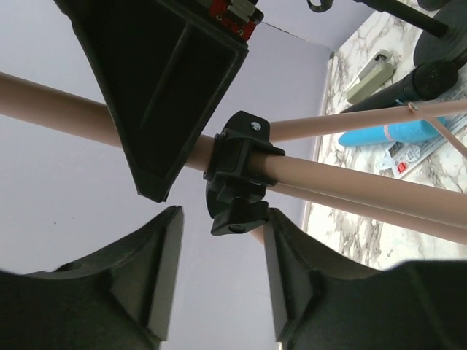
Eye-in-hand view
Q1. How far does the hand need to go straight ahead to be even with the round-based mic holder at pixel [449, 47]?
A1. Something like 28.9 centimetres.

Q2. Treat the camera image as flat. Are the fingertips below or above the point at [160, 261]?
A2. In the camera image, the fingertips are above the point at [160, 261].

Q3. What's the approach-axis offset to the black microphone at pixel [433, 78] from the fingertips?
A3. Still 24.6 centimetres.

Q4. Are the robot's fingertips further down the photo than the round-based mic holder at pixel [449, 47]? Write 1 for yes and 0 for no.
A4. 1.

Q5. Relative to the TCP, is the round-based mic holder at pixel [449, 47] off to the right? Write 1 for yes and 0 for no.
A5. 1

